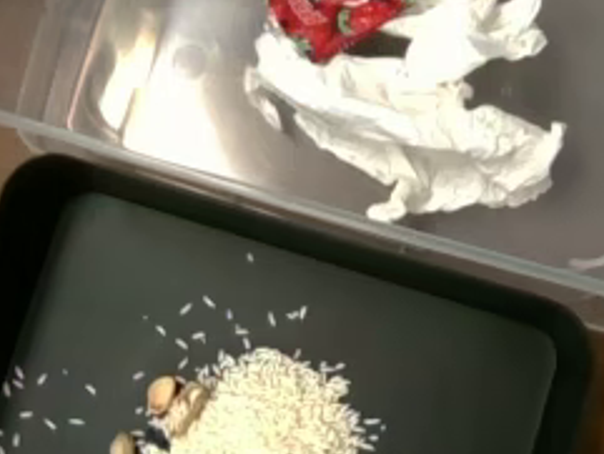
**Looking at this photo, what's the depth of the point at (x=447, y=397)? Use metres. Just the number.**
0.363

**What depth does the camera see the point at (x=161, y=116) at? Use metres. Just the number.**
0.410

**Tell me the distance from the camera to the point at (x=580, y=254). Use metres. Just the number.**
0.359

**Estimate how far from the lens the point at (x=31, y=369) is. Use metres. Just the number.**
0.402

